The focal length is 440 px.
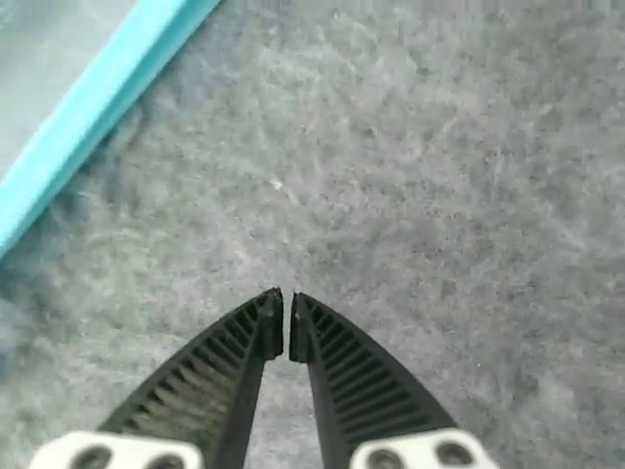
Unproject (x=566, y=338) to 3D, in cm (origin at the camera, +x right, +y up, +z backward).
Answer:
(8.9, -3.8, -16.0)

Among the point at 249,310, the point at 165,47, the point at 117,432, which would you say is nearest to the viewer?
the point at 117,432

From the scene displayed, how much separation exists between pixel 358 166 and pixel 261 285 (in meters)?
0.056

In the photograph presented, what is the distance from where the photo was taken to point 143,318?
0.159 m

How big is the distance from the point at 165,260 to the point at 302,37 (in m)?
0.094

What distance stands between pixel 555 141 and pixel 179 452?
15.6 cm

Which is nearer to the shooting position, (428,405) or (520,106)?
(428,405)

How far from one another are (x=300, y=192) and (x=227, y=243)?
3.2 cm

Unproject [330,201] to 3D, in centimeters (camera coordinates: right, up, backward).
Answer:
(0.3, 1.2, -16.0)

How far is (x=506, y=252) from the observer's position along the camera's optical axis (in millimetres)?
160

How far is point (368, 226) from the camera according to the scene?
160 millimetres

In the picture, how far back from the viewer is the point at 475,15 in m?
0.160

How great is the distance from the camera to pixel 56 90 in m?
0.158

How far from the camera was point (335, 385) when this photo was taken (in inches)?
3.72

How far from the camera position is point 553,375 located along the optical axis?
160mm

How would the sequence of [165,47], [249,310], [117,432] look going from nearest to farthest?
[117,432] → [249,310] → [165,47]

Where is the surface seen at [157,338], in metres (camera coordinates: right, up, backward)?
(-0.059, -0.037, -0.159)

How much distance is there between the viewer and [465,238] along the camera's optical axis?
16.0 centimetres

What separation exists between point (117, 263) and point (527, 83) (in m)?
0.161

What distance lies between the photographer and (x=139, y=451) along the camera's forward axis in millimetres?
71

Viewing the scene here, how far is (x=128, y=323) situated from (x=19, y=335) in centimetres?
4.0

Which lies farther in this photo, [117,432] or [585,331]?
[585,331]

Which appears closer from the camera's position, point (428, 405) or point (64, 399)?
point (428, 405)
